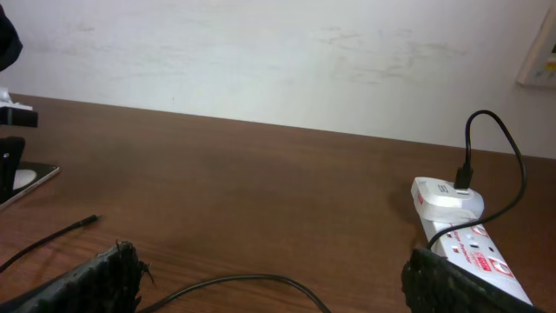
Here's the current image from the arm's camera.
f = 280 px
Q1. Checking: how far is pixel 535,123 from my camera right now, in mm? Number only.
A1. 548

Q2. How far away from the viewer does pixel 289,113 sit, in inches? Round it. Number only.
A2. 25

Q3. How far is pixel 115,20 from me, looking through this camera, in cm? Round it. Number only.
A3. 60

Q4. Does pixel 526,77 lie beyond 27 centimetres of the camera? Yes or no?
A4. yes

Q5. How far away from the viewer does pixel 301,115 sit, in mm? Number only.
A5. 626

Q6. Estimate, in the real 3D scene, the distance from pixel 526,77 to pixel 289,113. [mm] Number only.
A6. 442

